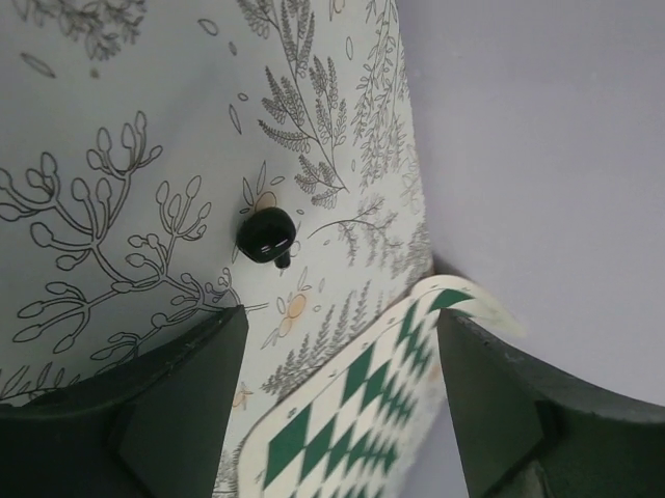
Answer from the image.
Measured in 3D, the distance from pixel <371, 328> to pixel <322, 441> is 7.9 cm.
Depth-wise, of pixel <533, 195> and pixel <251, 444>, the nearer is pixel <251, 444>.
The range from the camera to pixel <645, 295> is 25.2 cm.
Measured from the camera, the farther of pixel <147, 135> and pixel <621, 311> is pixel <621, 311>.
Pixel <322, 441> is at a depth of 28.1 cm.
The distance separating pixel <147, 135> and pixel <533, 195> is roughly 19.7 cm.
